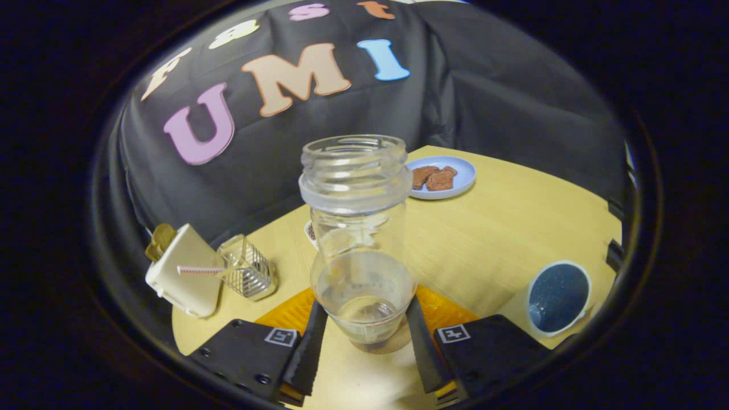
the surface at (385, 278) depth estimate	3.7 inches
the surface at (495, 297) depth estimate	6.9 inches
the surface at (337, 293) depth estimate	3.8 inches
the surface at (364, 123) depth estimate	23.7 inches
